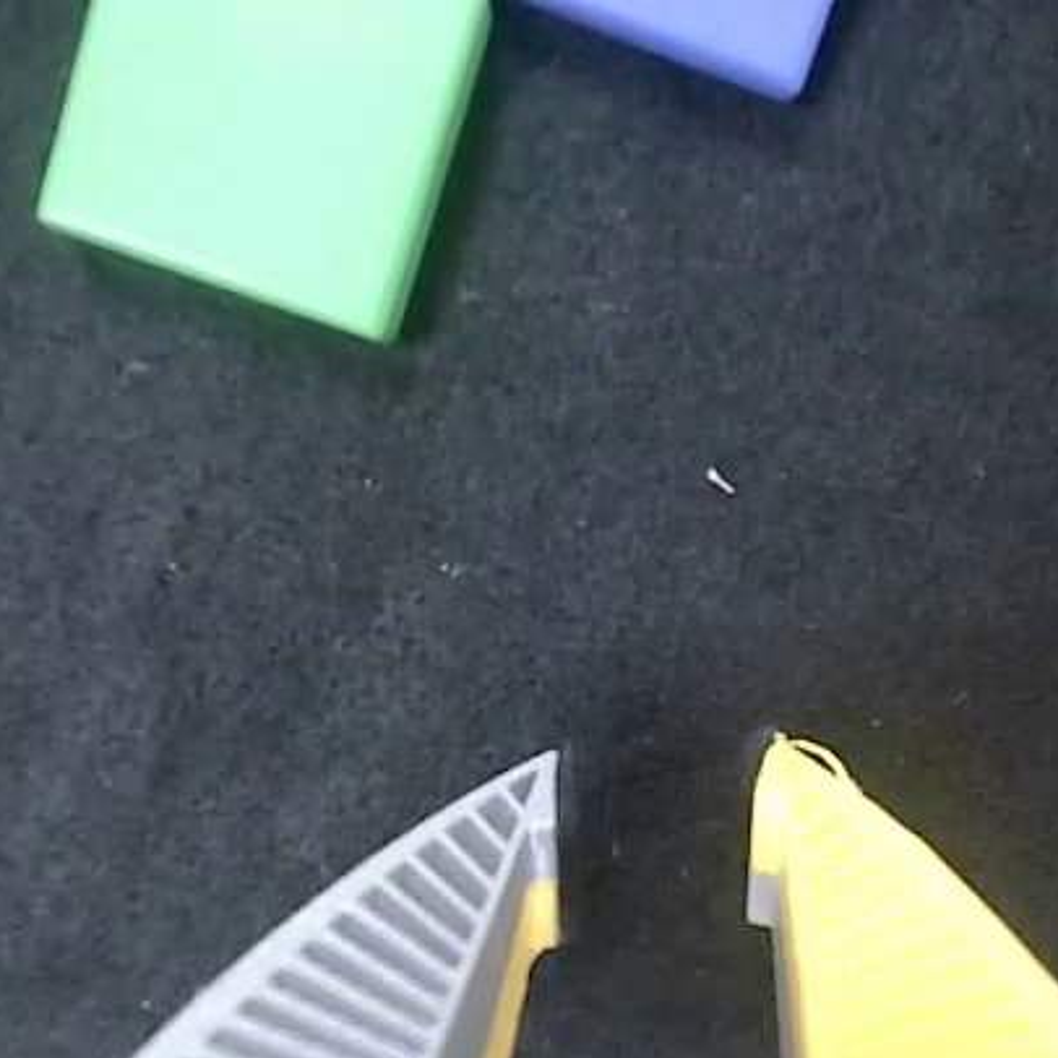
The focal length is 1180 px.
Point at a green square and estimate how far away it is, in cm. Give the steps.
Position in the image: (251, 144)
Edge pixels: (76, 64), (443, 174)
Size in pixels = √((443 − 76)² + (174 − 64)²) = 383 px
Actual size ≈ 3.7 cm
Distance from the camera = focal length × actual size / size in pixels = 1180 × 3.7 / 383 = 11.4 cm
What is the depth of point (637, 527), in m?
0.132
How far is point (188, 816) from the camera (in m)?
0.133
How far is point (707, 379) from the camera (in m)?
0.131
